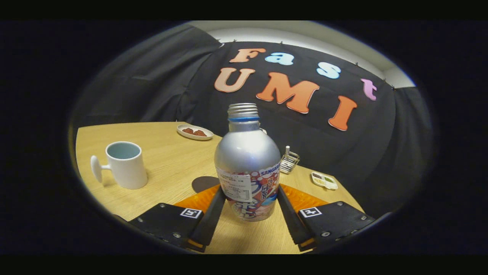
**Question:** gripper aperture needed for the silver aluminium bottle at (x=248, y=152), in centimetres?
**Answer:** A grasp on the silver aluminium bottle at (x=248, y=152) requires a jaw opening of about 6.1 centimetres.

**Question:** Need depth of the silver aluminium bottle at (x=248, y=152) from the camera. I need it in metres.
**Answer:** The camera is separated from the silver aluminium bottle at (x=248, y=152) by 0.101 metres.

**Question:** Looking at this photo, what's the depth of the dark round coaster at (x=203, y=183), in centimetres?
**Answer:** The camera sees the dark round coaster at (x=203, y=183) at a depth of 28.3 centimetres.

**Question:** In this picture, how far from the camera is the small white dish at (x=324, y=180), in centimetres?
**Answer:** The distance from the camera to the small white dish at (x=324, y=180) is 55.4 centimetres.

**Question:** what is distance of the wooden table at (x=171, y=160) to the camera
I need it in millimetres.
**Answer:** The distance between the lens and the wooden table at (x=171, y=160) is 327 millimetres.

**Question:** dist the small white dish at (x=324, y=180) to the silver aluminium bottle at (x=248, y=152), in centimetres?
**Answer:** From the small white dish at (x=324, y=180) to the silver aluminium bottle at (x=248, y=152) it is 65.3 centimetres.

